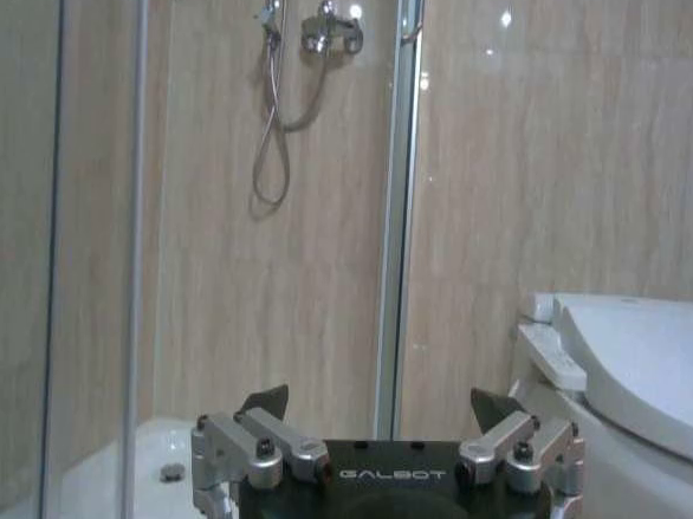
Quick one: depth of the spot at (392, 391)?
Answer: 0.90 m
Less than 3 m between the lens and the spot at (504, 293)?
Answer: Yes
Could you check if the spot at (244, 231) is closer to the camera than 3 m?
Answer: Yes
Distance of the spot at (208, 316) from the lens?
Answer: 1.34 m
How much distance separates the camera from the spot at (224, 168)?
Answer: 1.35 m
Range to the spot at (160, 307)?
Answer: 1.35 m
